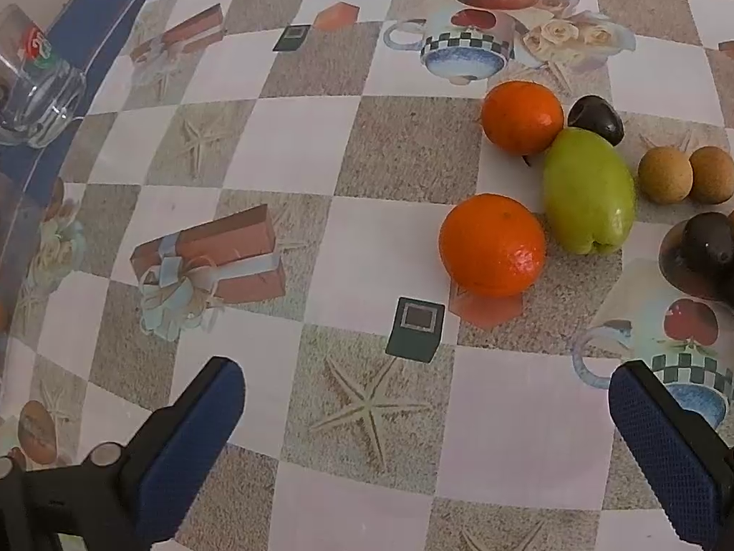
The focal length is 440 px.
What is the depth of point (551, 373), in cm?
16.2
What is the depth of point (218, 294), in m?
0.20
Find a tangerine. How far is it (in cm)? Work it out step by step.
Location: (493, 246)
Edges: (438, 245), (545, 245)
Span in the image = 545 - 438 = 107 px
Real span ≈ 4.0 cm
Depth = focal length × real span / span in the image = 440 × 4.0 / 107 = 16.4 cm
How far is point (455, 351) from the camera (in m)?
0.17
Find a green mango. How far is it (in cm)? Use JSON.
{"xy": [588, 184], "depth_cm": 15.5}
